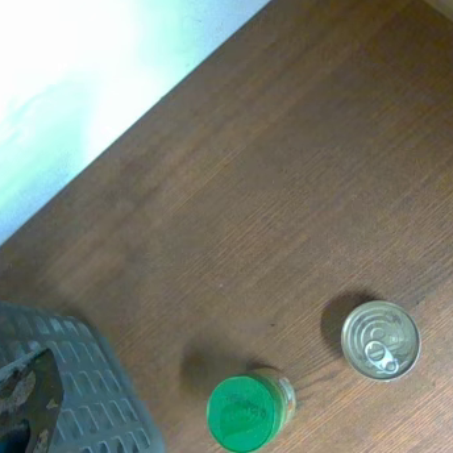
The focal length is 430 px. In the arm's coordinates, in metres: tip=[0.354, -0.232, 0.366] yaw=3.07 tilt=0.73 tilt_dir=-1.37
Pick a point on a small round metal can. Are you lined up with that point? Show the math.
Small round metal can: at (381, 335)
Spot straight below the gripper: (366, 341)
Gap right in the picture ≈ 0.015 m
Gap up in the picture ≈ 0.006 m
Picture right, in the arm's axes = (cos(yaw), sin(yaw)) = (cos(3.07), sin(3.07)) = (-0.997, 0.072)
Picture up, in the arm's axes = (-sin(yaw), cos(yaw)) = (-0.072, -0.997)
Move = gap right * picture right + gap up * picture up = 0.015 * (-0.997, 0.072) + 0.006 * (-0.072, -0.997) = (-0.015, -0.005) m
Goal = tip + move = (0.354, -0.232) + (-0.015, -0.005) = (0.339, -0.237) m
Length of the move = sqrt((-0.015)^2 + (-0.005)^2) = 0.016 m
Lined up (within 0.02 m)? 0.016 < 0.02, so yes
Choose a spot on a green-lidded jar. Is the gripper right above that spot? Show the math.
Green-lidded jar: at (252, 407)
Spot straight below the gripper: (366, 341)
Gap right in the picture ≈ -0.100 m
Gap up in the picture ≈ -0.056 m
Picture right, in the arm's axes = (cos(yaw), sin(yaw)) = (cos(3.07), sin(3.07)) = (-0.997, 0.072)
Picture up, in the arm's axes = (-sin(yaw), cos(yaw)) = (-0.072, -0.997)
Move = gap right * picture right + gap up * picture up = -0.100 * (-0.997, 0.072) + (-0.056) * (-0.072, -0.997) = (0.104, 0.049) m
Goal = tip + move = (0.354, -0.232) + (0.104, 0.049) = (0.458, -0.183) m
Length of the move = sqrt(0.104^2 + 0.049^2) = 0.115 m
Lined up (within 0.02 m)? 0.115 >= 0.02, so no
